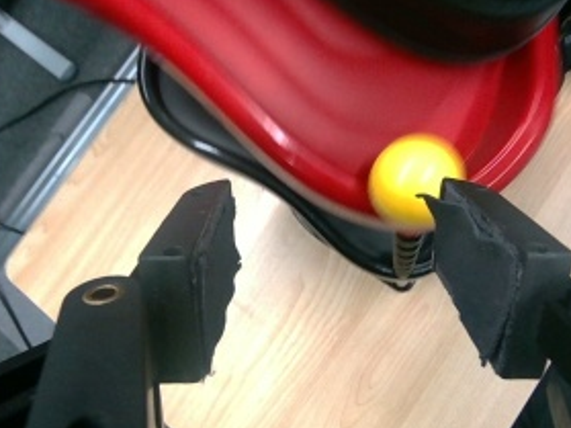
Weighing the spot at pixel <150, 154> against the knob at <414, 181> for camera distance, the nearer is the knob at <414, 181>.
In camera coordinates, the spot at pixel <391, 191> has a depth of 14 cm.
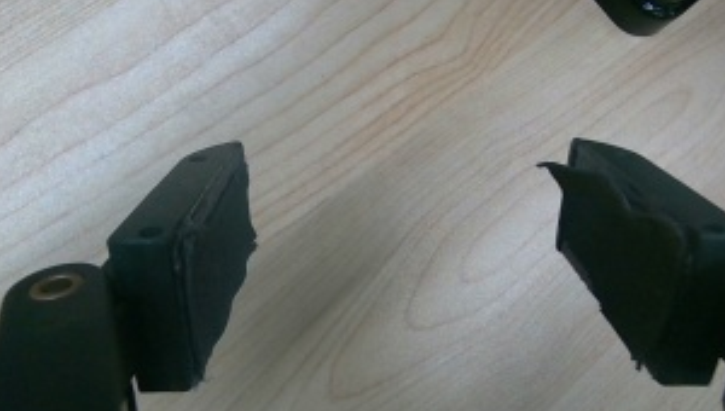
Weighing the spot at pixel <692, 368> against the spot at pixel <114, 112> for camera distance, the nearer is the spot at pixel <692, 368>.
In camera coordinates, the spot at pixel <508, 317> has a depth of 16 cm.
